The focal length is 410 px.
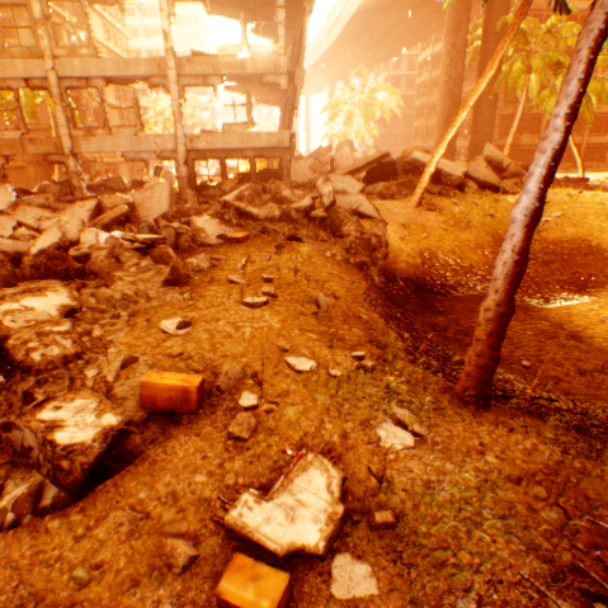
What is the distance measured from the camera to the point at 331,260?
12365mm

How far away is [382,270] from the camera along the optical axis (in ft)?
45.3

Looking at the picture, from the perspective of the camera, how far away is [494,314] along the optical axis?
240 inches

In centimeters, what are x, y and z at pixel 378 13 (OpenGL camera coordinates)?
(777, 3019, -4362)

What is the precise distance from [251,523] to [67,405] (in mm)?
2845

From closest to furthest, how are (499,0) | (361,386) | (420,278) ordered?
(361,386) < (420,278) < (499,0)

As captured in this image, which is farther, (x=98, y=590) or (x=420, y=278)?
(x=420, y=278)

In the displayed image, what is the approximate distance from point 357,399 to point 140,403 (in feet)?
9.46

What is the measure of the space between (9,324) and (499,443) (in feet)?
24.5

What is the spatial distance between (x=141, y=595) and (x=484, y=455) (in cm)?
383

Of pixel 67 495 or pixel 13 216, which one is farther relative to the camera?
pixel 13 216

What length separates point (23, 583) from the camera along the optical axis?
11.3 ft

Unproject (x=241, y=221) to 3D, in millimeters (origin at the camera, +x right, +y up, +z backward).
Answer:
(-2082, 2717, -13621)

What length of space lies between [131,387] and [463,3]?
35.4 m

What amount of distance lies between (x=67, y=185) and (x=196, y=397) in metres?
18.8

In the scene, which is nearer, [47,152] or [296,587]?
[296,587]

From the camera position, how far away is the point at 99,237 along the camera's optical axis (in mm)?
12114

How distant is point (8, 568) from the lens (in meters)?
3.54

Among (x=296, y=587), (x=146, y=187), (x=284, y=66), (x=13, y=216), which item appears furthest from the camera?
(x=146, y=187)

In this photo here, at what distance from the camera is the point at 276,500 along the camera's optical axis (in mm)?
3828

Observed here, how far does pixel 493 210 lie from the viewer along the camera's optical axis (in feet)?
58.8

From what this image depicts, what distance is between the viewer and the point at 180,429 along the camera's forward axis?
16.5ft

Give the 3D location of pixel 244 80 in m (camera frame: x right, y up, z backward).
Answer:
(-3.15, 11.66, -21.72)
